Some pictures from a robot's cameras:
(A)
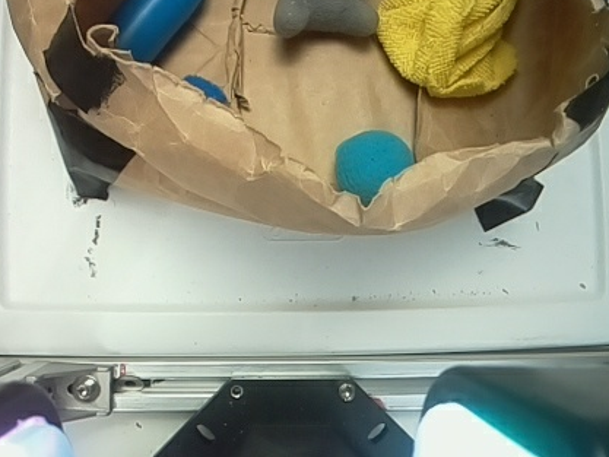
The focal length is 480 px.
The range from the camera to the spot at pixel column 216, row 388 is 265 mm.
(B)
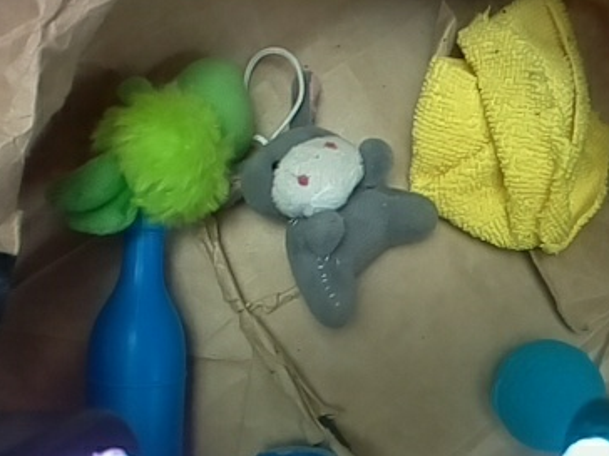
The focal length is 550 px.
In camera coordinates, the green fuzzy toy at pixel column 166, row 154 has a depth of 163 mm.
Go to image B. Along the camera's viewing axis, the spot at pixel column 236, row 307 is 206 mm out.
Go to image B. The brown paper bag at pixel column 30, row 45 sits 121 mm from the camera.
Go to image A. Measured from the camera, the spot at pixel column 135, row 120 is 162 mm away.
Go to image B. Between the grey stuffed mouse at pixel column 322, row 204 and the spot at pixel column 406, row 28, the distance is 92 mm.
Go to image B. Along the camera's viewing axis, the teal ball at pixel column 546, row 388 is 184 mm out.
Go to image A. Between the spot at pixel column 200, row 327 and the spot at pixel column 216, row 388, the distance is 36 mm.
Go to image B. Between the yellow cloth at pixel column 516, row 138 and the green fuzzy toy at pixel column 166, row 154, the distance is 112 mm.
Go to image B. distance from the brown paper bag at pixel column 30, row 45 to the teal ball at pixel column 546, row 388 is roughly 183 mm
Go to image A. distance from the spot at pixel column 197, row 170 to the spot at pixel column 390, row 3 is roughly 179 mm
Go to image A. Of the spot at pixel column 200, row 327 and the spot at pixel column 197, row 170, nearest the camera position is the spot at pixel column 197, row 170.
